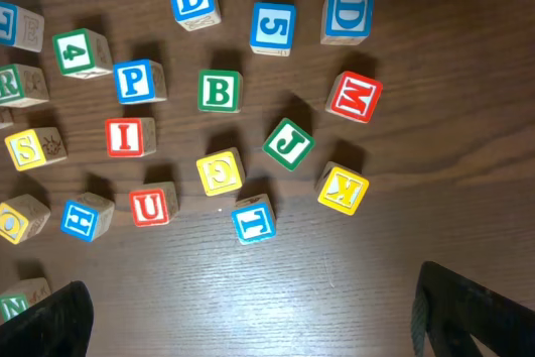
> Answer true or false: in the wrist camera view, the gripper is to the left of the yellow block seen at (345, 187).
True
> A stop to keep the yellow block seen at (345, 187) from being shoved away by the gripper should go on which side of the yellow block seen at (345, 187), right or left, in the camera's view?
Right
